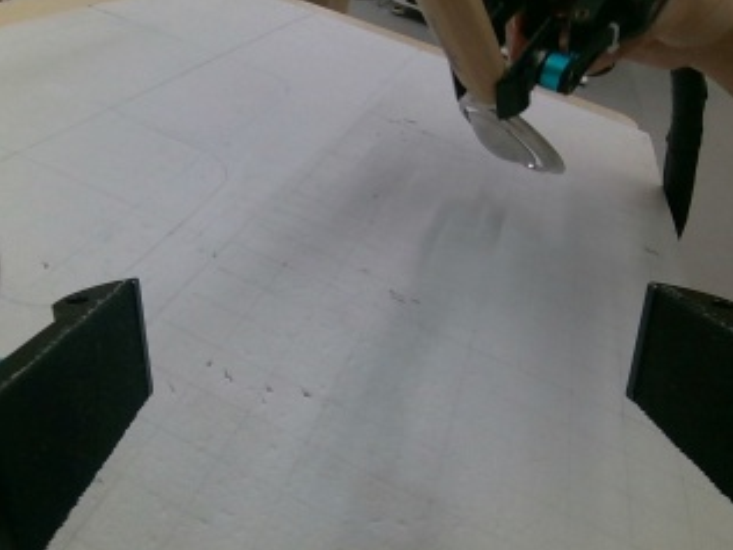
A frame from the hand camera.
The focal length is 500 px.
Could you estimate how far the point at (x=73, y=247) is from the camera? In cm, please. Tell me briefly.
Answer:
It's about 21.8 centimeters away.
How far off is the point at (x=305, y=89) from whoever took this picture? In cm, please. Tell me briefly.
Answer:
Roughly 39.5 centimeters from the viewpoint.
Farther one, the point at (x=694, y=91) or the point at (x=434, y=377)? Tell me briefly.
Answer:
Probably the point at (x=694, y=91).
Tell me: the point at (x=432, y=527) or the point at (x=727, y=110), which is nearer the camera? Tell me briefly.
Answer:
The point at (x=432, y=527) is closest.
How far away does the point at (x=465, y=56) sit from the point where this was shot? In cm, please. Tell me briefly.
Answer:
Approximately 22.2 centimeters.
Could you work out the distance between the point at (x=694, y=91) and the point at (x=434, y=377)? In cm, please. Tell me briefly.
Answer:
approx 30.8 centimeters
